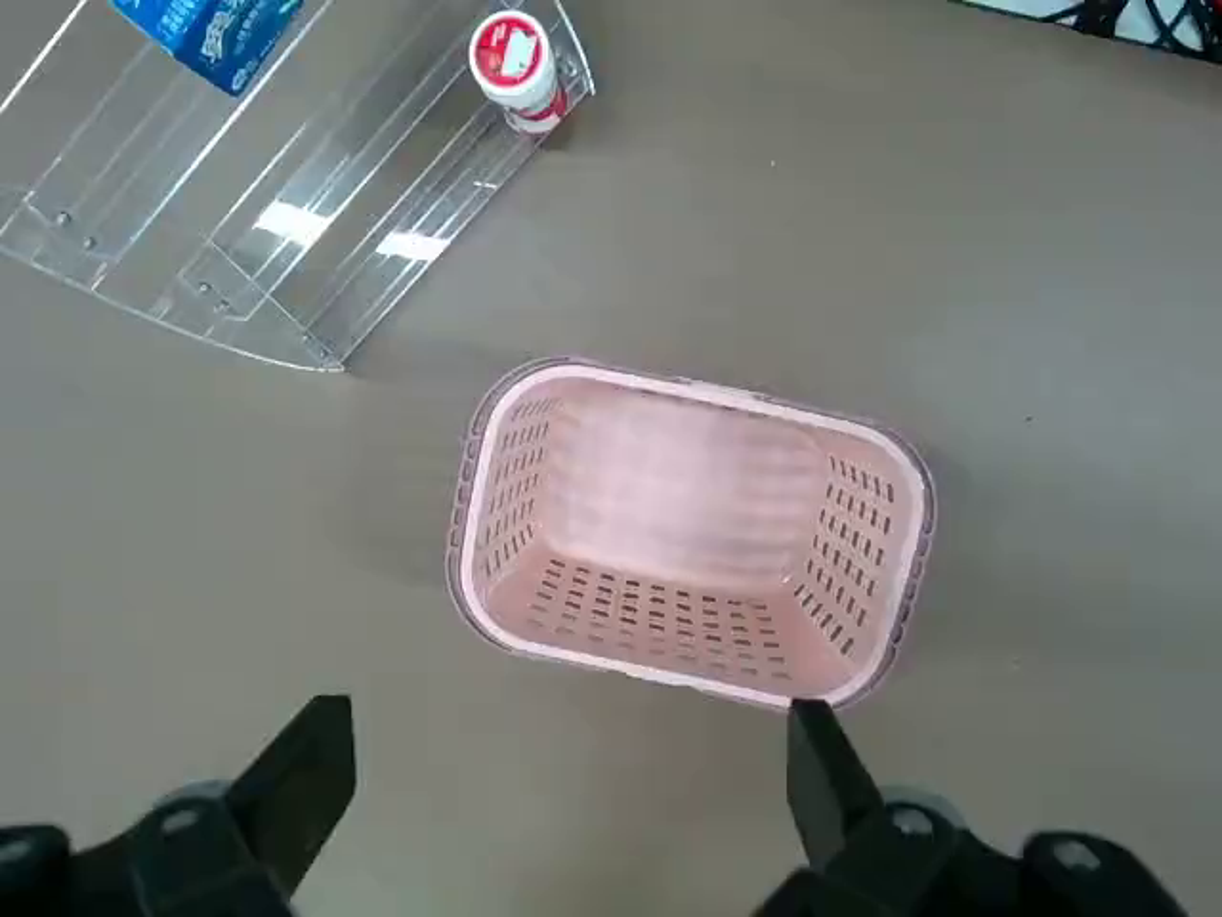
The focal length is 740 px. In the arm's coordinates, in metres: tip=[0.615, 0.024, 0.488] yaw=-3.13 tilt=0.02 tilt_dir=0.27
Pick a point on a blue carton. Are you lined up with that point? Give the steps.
Blue carton: pixel (222, 39)
Spot straight below the gripper: (627, 453)
Error right in the image ≈ -0.205 m
Error up in the image ≈ 0.242 m
Image right, in the arm's axes = (cos(yaw), sin(yaw)) = (cos(-3.13), sin(-3.13)) = (-1.000, -0.012)
Image up, in the arm's axes = (-sin(yaw), cos(yaw)) = (0.012, -1.000)
Move = error right × image right + error up × image up = -0.205 × (-1.000, -0.012) + 0.242 × (0.012, -1.000) = (0.208, -0.240) m
Goal = tip + move = (0.615, 0.024) + (0.208, -0.240) = (0.823, -0.216) m
Distance to move = √(0.208² + (-0.240)²) = 0.318 m
Lined up (within 0.02 m)? 0.318 ≥ 0.02, so no
